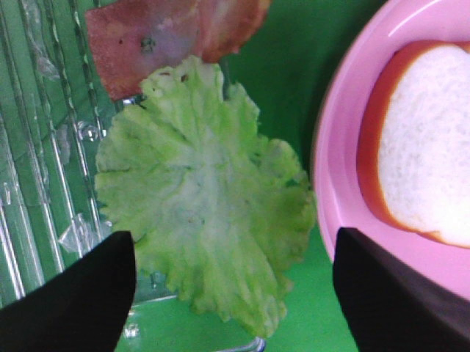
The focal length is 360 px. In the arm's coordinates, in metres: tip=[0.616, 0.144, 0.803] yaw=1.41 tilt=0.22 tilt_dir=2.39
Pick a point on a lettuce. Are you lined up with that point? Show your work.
Lettuce: pixel (199, 221)
Going straight down, the gripper lands at: (223, 226)
Offset right in the image ~ -0.008 m
Offset up in the image ~ -0.004 m
Image right, in the arm's axes = (cos(yaw), sin(yaw)) = (cos(1.41), sin(1.41)) = (0.160, 0.987)
Image up, in the arm's axes = (-sin(yaw), cos(yaw)) = (-0.987, 0.160)
Move = offset right * image right + offset up * image up = -0.008 * (0.160, 0.987) + (-0.004) * (-0.987, 0.160) = (0.003, -0.009) m
Target = tip + move = (0.616, 0.144) + (0.003, -0.009) = (0.619, 0.135) m
Distance to move = sqrt(0.003**2 + (-0.009)**2) = 0.009 m
Lined up (within 0.02 m)? 0.009 < 0.02, so yes
